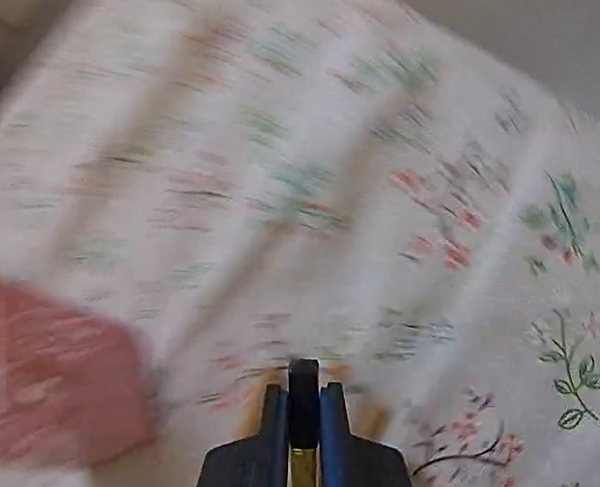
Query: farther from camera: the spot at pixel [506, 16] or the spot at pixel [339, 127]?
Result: The spot at pixel [506, 16].
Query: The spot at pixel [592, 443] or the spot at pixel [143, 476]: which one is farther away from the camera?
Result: The spot at pixel [143, 476].
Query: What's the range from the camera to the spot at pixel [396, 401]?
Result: 211 mm.
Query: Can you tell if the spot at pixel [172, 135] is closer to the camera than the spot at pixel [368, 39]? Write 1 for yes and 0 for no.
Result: 0
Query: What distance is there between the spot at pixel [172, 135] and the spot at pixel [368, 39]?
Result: 140 mm.
